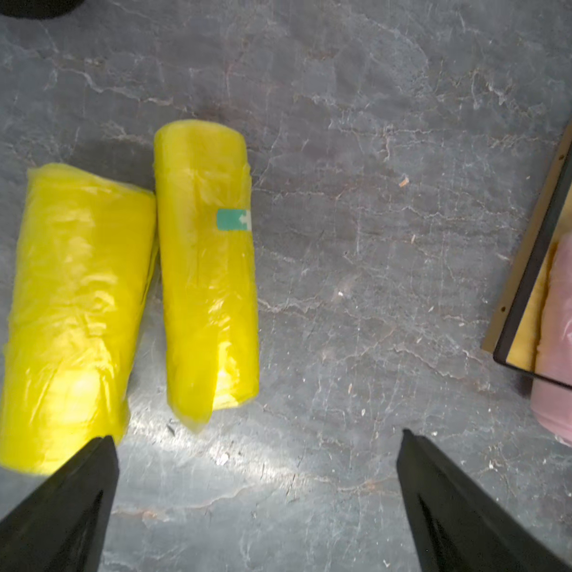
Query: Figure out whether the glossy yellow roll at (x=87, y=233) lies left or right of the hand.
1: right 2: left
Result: 2
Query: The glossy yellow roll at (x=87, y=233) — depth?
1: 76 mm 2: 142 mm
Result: 2
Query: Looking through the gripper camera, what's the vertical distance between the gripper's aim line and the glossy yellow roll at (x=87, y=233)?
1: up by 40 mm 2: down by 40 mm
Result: 1
